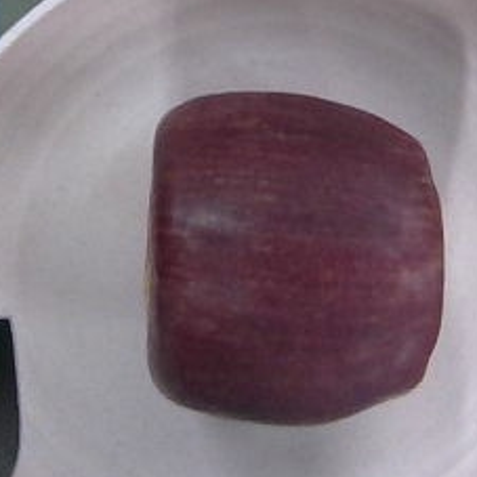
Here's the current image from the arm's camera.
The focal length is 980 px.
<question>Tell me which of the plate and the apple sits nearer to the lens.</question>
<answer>the apple</answer>
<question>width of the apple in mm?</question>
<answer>60 millimetres</answer>
